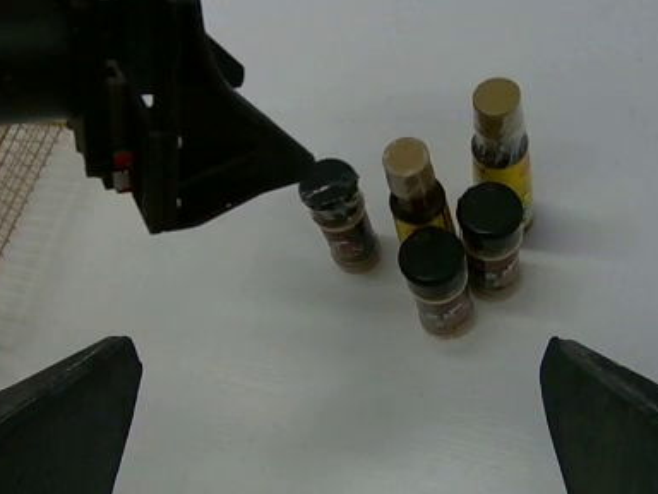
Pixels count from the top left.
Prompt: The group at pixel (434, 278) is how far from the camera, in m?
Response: 0.406 metres

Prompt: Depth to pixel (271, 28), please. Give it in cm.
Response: 68.6 centimetres

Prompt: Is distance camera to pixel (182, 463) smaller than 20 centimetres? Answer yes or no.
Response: No

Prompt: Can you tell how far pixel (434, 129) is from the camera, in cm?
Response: 58.0 centimetres

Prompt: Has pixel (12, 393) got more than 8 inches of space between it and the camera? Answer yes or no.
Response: No

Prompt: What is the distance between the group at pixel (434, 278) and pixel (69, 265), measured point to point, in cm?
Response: 36.2 centimetres

